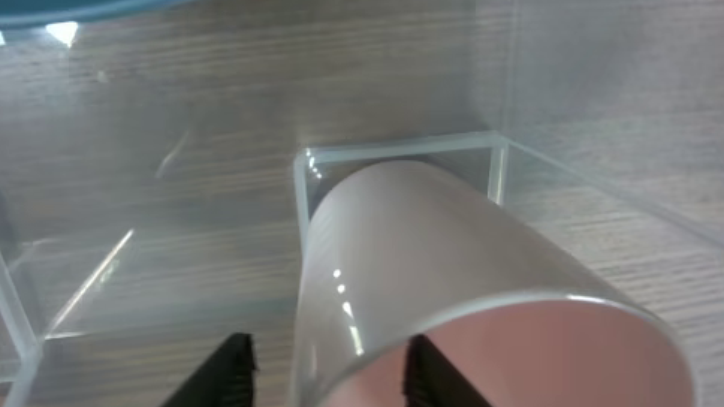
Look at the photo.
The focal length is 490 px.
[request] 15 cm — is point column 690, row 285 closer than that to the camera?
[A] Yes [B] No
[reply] B
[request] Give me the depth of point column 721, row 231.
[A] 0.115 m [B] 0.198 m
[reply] B
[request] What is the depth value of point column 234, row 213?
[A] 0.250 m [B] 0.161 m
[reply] B
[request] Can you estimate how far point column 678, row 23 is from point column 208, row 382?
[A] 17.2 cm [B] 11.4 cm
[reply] A
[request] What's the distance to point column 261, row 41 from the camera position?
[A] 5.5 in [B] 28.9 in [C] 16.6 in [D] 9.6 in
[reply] A
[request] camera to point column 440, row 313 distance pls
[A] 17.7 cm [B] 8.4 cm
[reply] B
